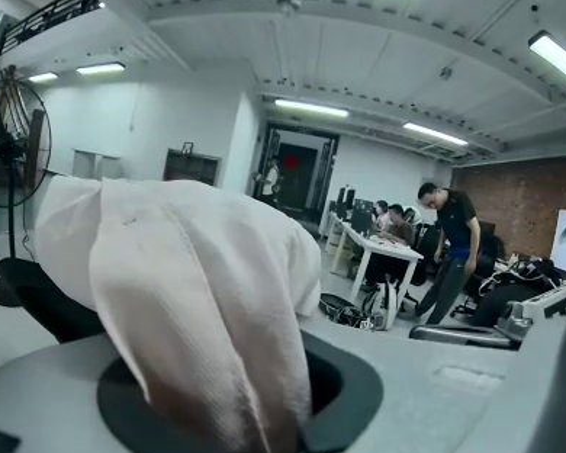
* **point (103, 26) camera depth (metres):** 1.55
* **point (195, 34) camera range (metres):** 2.06
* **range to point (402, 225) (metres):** 2.73
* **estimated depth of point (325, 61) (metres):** 2.53
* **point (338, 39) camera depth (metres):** 2.01
